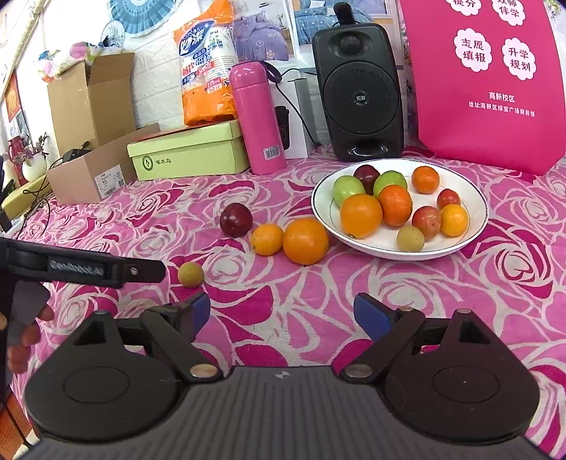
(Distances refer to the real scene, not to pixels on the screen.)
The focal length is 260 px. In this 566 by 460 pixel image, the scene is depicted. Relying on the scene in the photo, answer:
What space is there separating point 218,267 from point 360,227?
0.144m

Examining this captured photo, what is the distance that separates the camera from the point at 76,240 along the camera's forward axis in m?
0.370

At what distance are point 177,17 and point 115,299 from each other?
2.022ft

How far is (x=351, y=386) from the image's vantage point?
0.051 meters

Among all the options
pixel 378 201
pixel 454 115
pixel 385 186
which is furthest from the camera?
pixel 454 115

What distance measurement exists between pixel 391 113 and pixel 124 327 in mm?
407

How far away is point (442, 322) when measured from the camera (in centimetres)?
7.8

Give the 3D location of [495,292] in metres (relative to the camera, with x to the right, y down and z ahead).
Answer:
(0.176, 0.052, 0.162)

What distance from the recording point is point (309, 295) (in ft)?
0.693

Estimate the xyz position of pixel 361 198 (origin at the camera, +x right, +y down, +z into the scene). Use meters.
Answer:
(0.075, -0.030, 0.246)

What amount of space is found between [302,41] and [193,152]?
0.305 meters

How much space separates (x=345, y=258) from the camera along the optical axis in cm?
24.0

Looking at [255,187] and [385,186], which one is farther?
[255,187]

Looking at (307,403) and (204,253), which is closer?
(307,403)

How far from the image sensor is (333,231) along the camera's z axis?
23.3 cm

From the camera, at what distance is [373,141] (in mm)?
389

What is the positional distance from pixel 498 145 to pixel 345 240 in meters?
0.327

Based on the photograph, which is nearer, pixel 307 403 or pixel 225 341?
pixel 307 403

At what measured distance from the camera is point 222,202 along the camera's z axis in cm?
36.1

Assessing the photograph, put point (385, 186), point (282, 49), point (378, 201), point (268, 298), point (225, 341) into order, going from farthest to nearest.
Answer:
1. point (282, 49)
2. point (385, 186)
3. point (378, 201)
4. point (268, 298)
5. point (225, 341)

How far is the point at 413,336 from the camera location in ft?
0.236

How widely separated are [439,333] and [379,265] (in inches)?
5.94

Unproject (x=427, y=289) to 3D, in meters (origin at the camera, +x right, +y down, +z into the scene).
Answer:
(0.117, 0.049, 0.188)
